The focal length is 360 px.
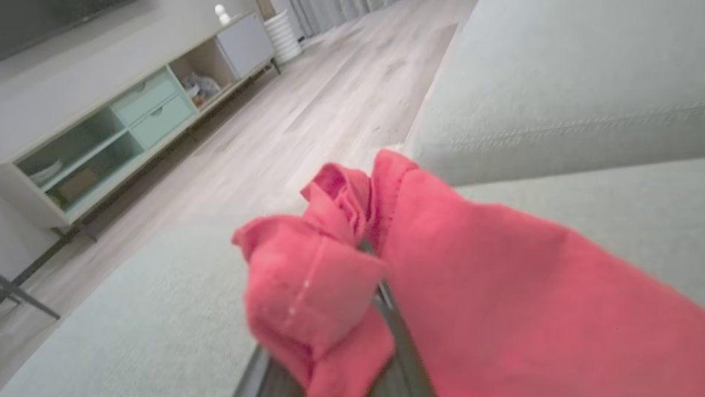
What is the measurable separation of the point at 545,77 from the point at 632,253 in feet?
0.99

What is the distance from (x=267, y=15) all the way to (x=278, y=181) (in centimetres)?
227.3

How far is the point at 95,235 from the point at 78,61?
3.259ft

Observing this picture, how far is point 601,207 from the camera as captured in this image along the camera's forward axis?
23.9 centimetres

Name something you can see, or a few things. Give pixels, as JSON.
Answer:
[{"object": "red fabric", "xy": [451, 296]}]

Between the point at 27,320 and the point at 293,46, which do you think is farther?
the point at 293,46

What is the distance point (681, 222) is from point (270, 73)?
127.16 inches

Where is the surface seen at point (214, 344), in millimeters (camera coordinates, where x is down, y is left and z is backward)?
(111, 104, -262)

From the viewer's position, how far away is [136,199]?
195.3 centimetres

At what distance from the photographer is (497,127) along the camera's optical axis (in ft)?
1.41

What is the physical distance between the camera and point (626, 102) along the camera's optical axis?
36.7 cm

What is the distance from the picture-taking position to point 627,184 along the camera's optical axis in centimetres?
25.1

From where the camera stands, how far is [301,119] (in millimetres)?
1841

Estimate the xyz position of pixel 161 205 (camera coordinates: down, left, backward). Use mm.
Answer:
(32, 928, -1709)

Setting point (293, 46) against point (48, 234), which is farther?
point (293, 46)

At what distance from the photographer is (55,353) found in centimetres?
36.1

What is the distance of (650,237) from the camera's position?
0.665ft

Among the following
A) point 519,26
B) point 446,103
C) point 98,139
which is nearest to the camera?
point 446,103
